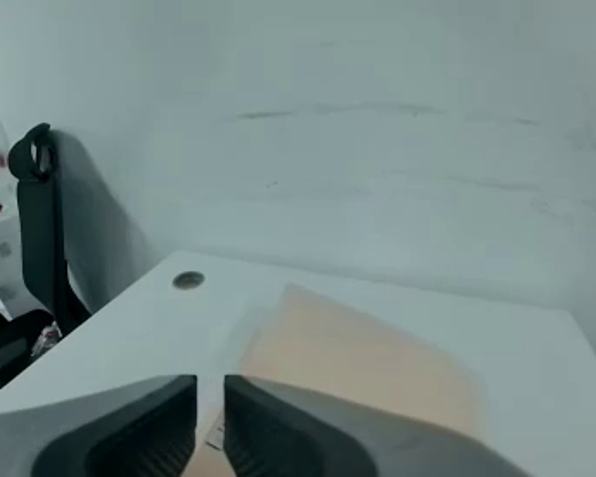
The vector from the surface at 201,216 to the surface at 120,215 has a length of 287 millimeters.
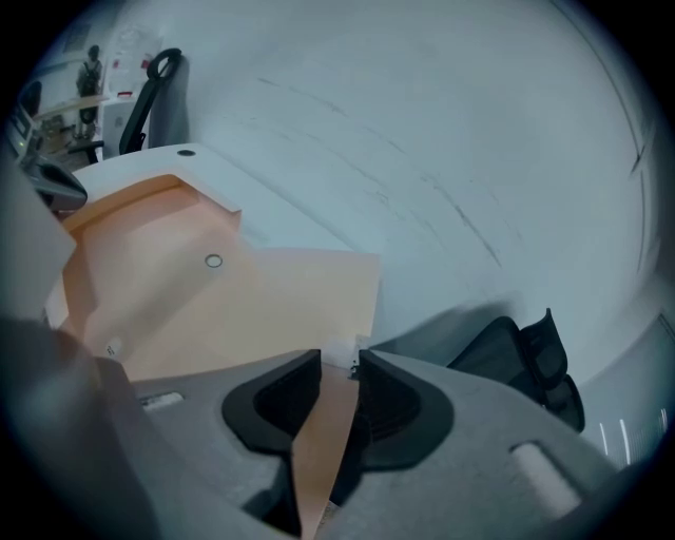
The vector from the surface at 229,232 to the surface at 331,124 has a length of 374 millimeters.
